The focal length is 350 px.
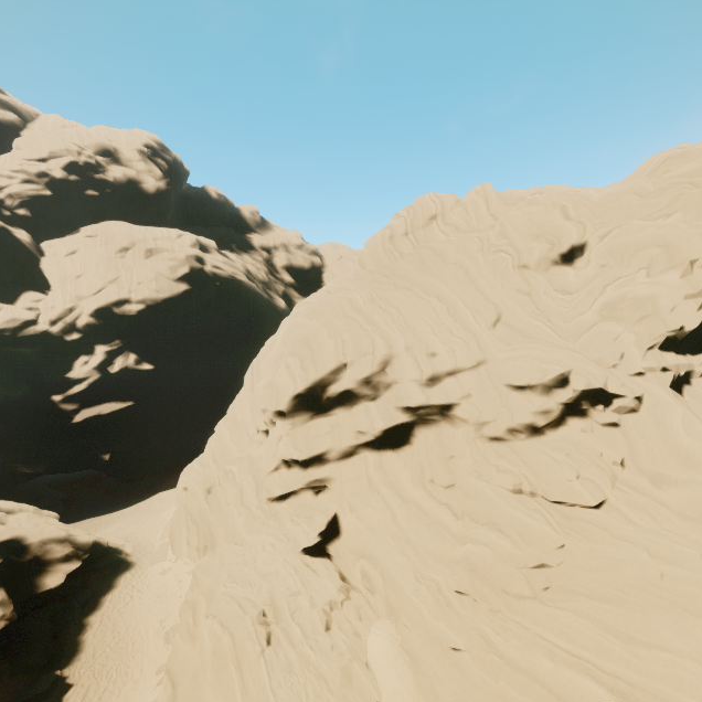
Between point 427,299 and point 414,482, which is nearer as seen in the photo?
point 414,482

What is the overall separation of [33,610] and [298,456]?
2037cm

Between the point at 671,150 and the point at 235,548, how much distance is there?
44.7m

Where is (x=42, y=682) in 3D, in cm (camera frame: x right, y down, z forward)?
(-1745, 1876, 1996)

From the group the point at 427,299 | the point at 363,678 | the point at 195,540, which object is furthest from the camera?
the point at 195,540

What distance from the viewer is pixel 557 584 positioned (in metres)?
16.6

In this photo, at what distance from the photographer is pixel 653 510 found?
17802 millimetres

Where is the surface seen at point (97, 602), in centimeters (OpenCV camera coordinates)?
(-1883, 1866, 2622)

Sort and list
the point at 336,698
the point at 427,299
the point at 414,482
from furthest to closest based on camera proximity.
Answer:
the point at 427,299 > the point at 414,482 > the point at 336,698

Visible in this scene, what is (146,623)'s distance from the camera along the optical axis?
2416cm

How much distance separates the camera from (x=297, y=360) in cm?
2578

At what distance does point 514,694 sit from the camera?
1405cm

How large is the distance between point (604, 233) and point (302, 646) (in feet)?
103

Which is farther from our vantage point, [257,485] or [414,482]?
[257,485]

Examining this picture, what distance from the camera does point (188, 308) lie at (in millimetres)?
59239

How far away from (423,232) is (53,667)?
41.9 meters

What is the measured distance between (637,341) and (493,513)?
12.9 metres

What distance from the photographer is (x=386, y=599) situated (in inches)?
750

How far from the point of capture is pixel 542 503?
19.8 metres

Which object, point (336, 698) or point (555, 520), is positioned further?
point (555, 520)

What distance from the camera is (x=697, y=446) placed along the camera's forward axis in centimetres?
1815

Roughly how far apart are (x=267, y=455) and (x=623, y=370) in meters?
25.1

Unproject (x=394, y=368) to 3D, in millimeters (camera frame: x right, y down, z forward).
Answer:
(2940, 1164, 23907)
